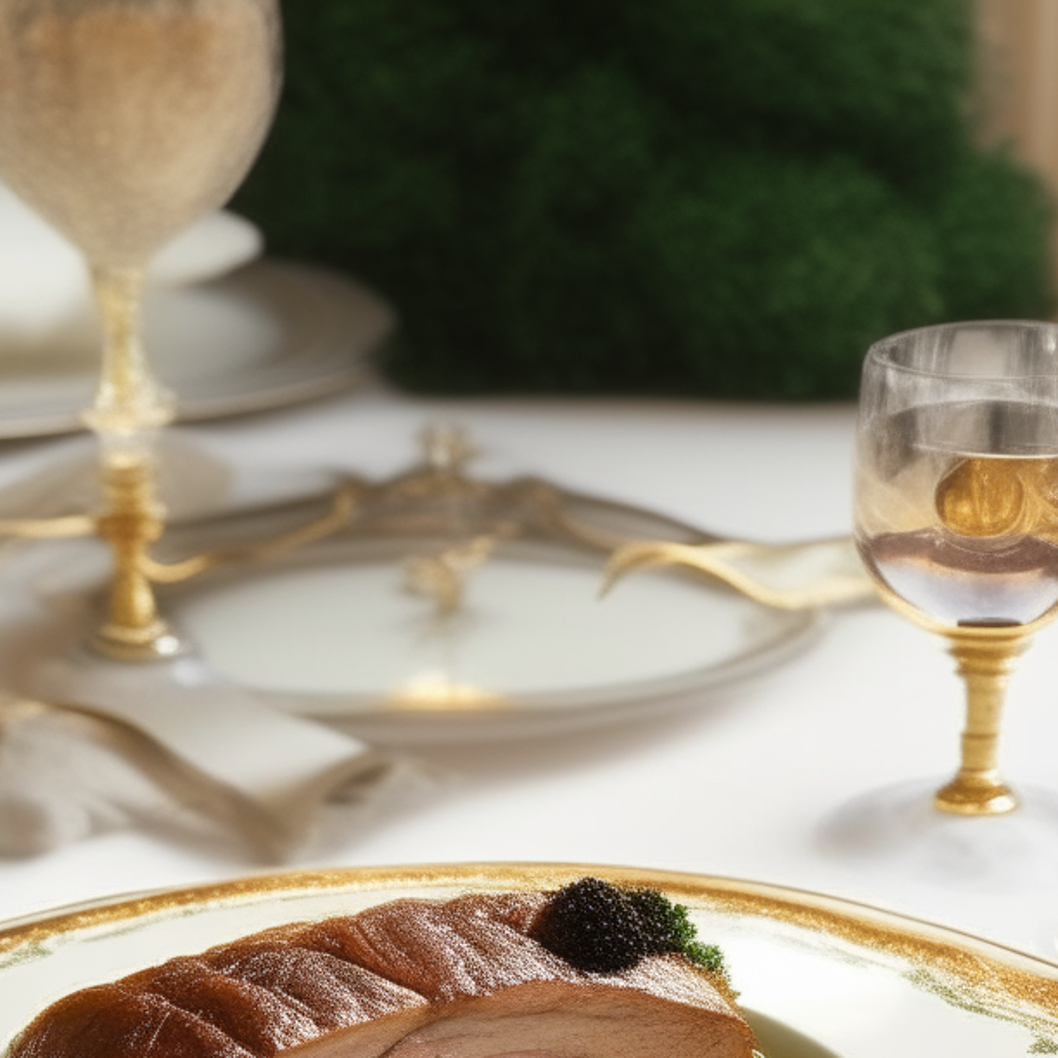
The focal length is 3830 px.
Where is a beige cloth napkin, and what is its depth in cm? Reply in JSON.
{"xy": [120, 713], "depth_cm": 86.8}
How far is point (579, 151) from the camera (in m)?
1.185
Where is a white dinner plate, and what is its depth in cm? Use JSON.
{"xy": [486, 647], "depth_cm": 88.5}
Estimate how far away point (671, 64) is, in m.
1.188
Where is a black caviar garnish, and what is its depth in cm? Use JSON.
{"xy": [619, 929], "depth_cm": 64.4}
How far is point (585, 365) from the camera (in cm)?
120.9
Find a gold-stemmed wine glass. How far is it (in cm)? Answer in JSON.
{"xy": [986, 566], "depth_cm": 78.4}
